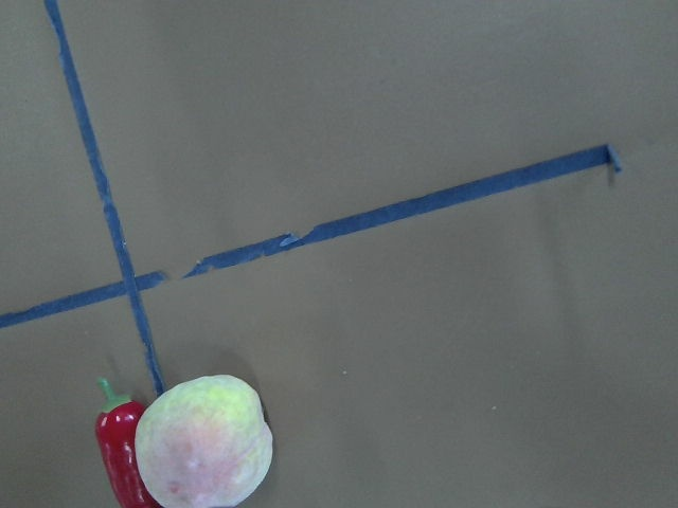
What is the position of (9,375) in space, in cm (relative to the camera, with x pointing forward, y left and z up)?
(37.5, 25.5, -9.5)

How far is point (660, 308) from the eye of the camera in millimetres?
256

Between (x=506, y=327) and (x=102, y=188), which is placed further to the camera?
(x=102, y=188)

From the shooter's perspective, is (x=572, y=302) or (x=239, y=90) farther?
(x=239, y=90)

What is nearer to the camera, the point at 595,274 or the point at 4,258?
the point at 595,274

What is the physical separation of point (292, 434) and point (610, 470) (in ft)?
0.61

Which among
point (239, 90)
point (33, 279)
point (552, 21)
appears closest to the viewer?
point (552, 21)

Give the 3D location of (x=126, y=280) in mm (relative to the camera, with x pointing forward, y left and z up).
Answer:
(339, 148, -20)

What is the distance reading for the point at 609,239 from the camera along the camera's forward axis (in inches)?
10.19

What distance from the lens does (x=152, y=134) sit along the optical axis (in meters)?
0.33

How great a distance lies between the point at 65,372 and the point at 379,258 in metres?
0.25

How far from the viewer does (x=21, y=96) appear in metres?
0.35

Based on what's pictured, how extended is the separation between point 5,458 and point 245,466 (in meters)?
0.24

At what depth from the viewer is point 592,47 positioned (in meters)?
0.25

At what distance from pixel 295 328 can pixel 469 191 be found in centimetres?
13.5

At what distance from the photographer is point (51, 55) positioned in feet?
1.12

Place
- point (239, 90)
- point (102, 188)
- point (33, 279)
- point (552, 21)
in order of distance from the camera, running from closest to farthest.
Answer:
1. point (552, 21)
2. point (239, 90)
3. point (102, 188)
4. point (33, 279)

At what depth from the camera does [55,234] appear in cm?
35.2

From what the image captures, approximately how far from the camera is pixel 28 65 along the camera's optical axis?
34.7 centimetres

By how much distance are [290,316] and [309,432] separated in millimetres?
75

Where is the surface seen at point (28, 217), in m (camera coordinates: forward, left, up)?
(0.357, 0.228, 0.026)

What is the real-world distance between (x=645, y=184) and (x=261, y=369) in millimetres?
246

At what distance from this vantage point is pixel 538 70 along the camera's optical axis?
261 millimetres
